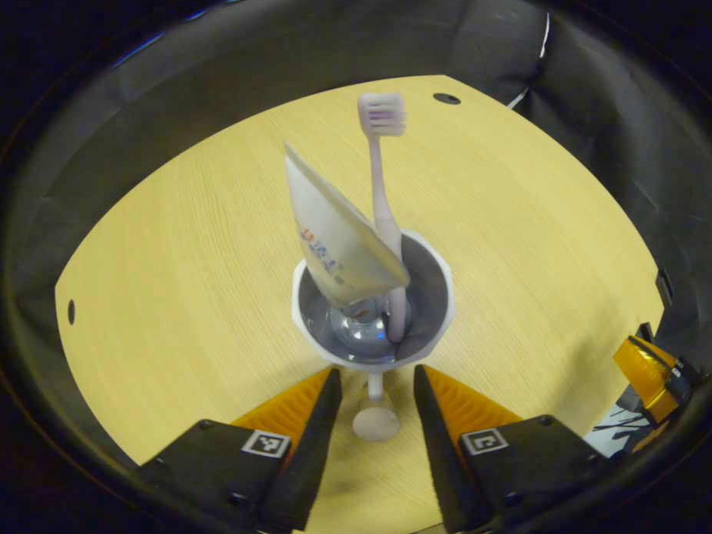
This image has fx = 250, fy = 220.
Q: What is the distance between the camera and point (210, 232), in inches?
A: about 11 inches
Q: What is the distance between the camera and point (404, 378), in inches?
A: about 8 inches
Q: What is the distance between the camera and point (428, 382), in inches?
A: about 5 inches
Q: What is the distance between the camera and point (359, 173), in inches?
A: about 12 inches
